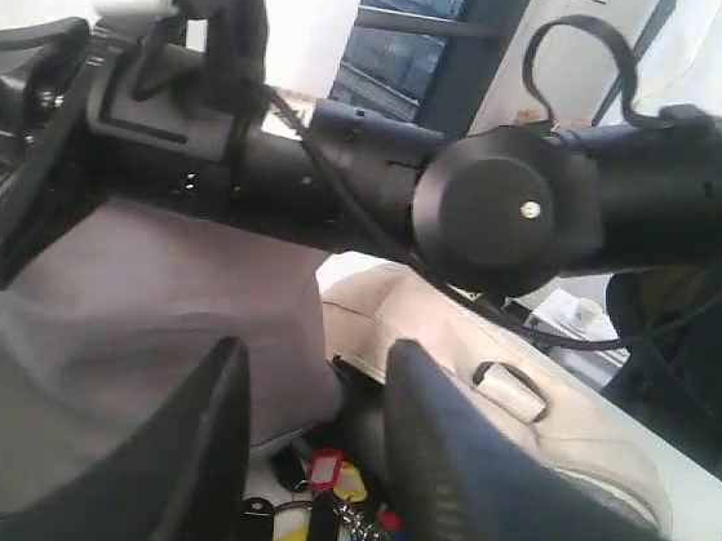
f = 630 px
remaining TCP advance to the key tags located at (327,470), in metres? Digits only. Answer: 0.227
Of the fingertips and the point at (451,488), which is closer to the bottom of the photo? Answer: the point at (451,488)
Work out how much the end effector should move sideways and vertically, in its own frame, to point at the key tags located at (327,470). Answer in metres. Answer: 0.009 to the right; 0.228 down
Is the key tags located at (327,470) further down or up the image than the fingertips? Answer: down
